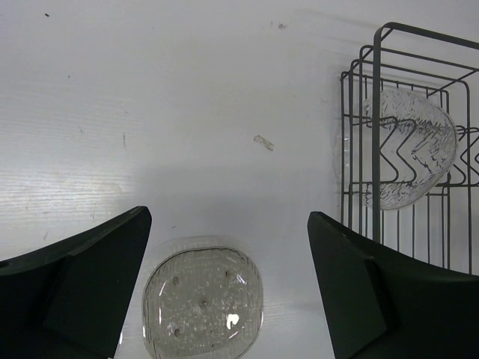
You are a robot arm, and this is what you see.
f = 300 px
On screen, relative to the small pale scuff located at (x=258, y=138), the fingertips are lower.
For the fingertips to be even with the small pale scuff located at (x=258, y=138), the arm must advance 21.0 centimetres.
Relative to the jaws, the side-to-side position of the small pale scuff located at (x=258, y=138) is 2.9 centimetres to the right.
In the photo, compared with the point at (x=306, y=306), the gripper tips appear higher.
